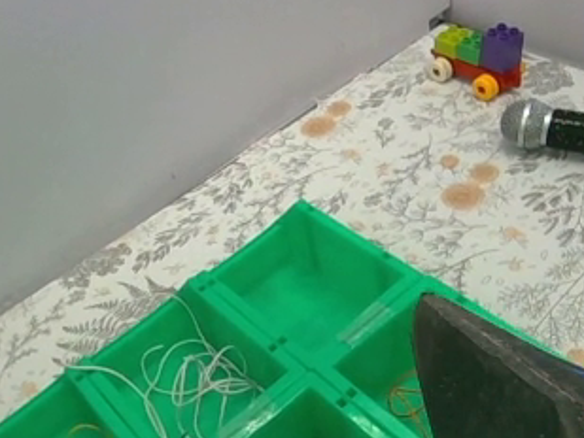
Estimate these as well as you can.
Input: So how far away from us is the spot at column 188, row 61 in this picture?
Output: 78 cm
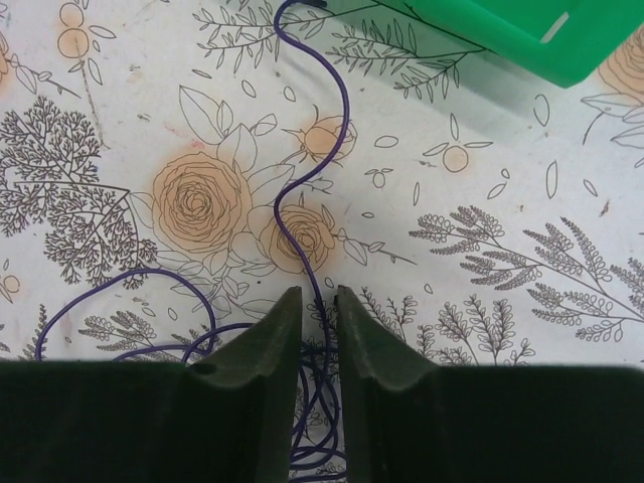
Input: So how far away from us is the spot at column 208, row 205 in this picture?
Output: 15 cm
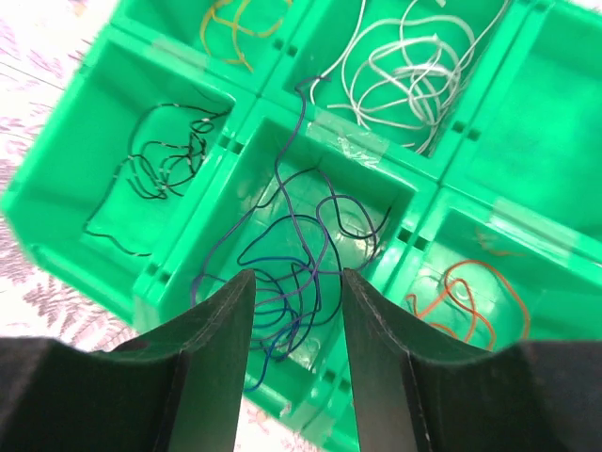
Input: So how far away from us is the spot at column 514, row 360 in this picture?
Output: 4 cm
